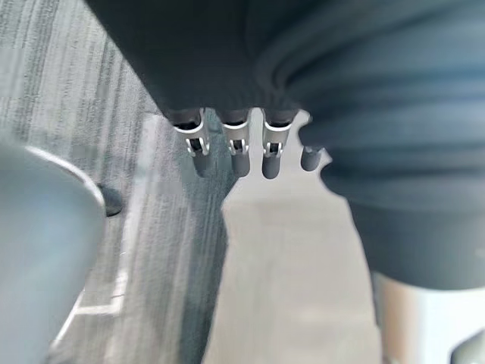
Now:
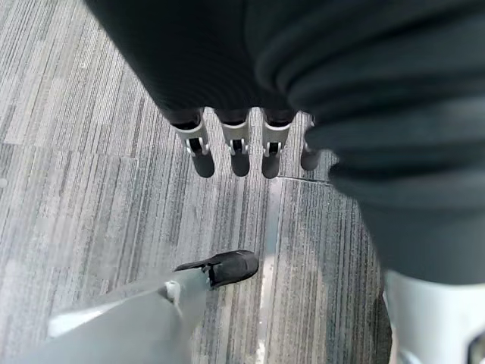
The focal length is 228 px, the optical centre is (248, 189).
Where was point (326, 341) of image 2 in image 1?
[188, 267]
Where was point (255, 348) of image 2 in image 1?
[115, 277]
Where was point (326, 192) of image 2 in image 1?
hidden
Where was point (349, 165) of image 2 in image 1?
on the gripper
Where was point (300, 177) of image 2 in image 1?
hidden
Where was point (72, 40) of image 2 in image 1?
out of view
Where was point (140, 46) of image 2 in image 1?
on the gripper
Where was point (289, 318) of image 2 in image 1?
[154, 248]
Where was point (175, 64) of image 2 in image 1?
on the gripper
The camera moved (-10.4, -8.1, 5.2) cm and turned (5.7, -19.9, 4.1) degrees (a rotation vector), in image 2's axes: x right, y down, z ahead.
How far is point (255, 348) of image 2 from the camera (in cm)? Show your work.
Same point in image 1: (115, 277)
Lens distortion: small
Corrected for the turn = (115, 277) rotated by (-5.7, 19.9, -4.1) degrees = (210, 298)
Shift in y = 298 - 348 = -50 px
Pixels from centre = 298 - 189 = 109 px
Depth = (focal length * move down - pixels from centre * move ahead) / shift = (228 * (-8.1) - 109 * 5.2) / (-50) = (-1846.8 - 566.8) / (-50) = -2413.6 / (-50) = 48.3 cm
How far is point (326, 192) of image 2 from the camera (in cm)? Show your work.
Same point in image 1: hidden, so can't triangulate
Depth ≈ 54.3 cm
